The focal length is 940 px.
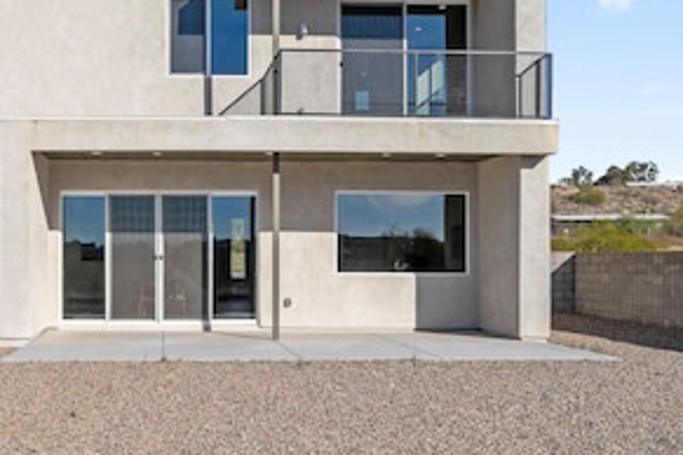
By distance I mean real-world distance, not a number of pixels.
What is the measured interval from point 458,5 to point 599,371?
21.1 ft

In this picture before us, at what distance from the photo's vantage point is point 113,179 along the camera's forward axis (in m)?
14.2

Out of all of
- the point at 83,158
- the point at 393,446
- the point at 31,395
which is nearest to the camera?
the point at 393,446

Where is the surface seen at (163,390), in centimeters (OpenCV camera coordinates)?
(-182, 166, 954)

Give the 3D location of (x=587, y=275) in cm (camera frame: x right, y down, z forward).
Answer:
(471, 90, 1950)

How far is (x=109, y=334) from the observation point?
45.6 ft

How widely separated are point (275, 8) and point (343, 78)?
1.84 m

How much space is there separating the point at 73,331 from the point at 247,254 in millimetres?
2919

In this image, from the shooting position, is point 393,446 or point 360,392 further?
point 360,392

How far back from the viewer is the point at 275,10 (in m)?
13.1

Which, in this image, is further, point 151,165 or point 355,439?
point 151,165

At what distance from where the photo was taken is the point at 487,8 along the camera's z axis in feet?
49.3

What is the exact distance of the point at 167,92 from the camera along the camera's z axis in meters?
14.3

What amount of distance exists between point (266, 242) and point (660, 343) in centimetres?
594

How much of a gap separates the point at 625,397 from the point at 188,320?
6745 mm

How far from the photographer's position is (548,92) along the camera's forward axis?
45.8 feet

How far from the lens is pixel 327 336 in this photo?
14.1 meters

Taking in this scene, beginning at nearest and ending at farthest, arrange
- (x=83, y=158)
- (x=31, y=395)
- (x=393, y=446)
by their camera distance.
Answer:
(x=393, y=446) → (x=31, y=395) → (x=83, y=158)

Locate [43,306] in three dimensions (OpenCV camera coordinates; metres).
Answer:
(-4.44, 1.19, 13.66)

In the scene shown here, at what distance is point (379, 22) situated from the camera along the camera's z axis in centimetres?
1505

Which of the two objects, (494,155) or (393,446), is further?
(494,155)

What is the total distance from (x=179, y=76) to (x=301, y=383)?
20.1 ft

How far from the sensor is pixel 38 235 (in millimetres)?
13156
